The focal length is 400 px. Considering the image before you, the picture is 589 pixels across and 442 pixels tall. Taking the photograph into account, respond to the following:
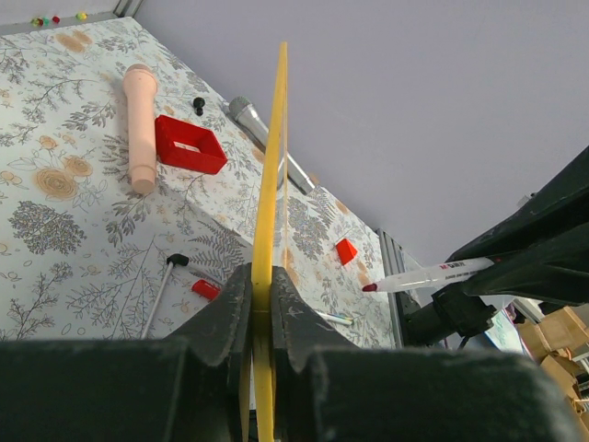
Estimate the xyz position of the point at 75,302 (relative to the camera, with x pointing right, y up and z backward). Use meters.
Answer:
(-0.180, -0.067, -0.310)

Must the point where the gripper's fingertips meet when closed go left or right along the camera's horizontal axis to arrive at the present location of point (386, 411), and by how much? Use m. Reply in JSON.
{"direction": "right", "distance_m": 0.020}

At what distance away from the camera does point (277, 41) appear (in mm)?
779

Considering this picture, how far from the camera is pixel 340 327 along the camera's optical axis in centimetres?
57.3

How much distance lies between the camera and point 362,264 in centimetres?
77.3

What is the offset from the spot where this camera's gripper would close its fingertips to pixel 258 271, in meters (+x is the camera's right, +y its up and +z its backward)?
(0.002, 0.005, 0.025)

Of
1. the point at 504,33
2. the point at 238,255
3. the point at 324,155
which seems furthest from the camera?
the point at 324,155

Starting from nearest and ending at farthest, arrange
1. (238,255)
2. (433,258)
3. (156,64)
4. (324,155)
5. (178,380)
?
(178,380)
(238,255)
(156,64)
(324,155)
(433,258)

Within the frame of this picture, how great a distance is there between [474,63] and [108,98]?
660 mm

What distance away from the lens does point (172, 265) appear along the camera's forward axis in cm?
41.0

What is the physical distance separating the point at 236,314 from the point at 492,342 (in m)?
1.036

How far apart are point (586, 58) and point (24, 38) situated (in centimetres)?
92.1

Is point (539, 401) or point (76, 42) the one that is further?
point (76, 42)

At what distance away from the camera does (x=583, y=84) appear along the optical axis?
0.782m

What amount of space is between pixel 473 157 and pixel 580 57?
24.4cm

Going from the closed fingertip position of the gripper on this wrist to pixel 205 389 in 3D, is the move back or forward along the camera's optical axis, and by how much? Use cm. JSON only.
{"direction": "back", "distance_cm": 10.4}

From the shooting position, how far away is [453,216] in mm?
951

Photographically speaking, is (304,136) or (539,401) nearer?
(539,401)

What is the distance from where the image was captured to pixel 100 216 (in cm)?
38.5

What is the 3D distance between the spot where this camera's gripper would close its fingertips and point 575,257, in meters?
0.166

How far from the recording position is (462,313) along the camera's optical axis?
64.6cm

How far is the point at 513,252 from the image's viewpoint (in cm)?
22.1

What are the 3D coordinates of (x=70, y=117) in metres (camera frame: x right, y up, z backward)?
(-0.264, 0.122, -0.445)

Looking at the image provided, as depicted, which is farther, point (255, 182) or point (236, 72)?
point (236, 72)

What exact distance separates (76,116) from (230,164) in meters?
0.252

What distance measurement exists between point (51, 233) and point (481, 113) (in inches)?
31.52

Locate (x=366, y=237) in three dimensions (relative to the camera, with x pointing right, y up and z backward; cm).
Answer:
(15.8, -3.6, -89.1)
